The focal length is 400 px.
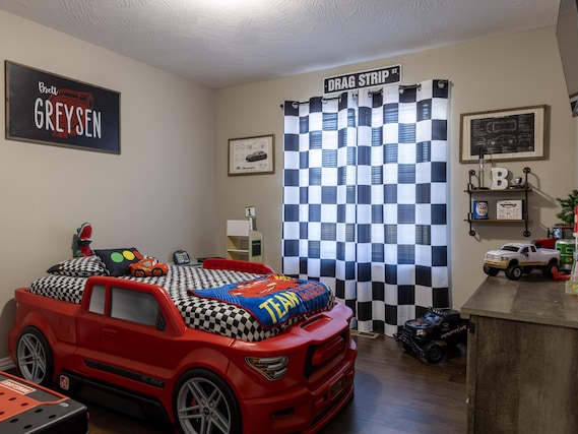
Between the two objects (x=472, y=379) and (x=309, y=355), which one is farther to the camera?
(x=309, y=355)

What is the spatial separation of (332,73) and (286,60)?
1.68ft

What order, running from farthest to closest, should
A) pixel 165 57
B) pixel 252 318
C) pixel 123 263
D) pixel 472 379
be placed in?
pixel 165 57 → pixel 123 263 → pixel 252 318 → pixel 472 379

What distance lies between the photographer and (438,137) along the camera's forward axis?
347cm

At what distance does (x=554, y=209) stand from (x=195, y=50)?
3.24 m

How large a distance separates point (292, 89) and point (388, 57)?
3.37 ft

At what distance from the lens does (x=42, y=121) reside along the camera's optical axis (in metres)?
3.02

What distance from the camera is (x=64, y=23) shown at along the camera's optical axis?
9.90 feet

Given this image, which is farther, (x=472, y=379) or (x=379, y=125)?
(x=379, y=125)

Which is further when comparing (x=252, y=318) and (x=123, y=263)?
(x=123, y=263)

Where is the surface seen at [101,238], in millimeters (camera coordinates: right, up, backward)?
(-1639, -186, -3435)

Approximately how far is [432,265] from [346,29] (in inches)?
81.8

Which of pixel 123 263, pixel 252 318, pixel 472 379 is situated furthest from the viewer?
pixel 123 263

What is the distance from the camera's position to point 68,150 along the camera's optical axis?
127 inches

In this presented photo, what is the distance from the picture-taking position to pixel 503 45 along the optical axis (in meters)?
3.32

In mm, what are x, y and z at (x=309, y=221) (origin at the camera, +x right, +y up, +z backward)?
(205, -42, -4075)

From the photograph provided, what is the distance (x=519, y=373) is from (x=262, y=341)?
3.35ft

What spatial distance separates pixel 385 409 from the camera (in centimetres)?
231

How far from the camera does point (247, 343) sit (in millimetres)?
1816

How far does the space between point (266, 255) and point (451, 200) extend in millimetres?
1965

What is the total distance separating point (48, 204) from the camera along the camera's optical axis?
3074mm

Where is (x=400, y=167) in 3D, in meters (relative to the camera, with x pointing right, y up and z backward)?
(1.00, 0.45, -3.63)

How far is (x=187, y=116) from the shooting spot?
4349 millimetres
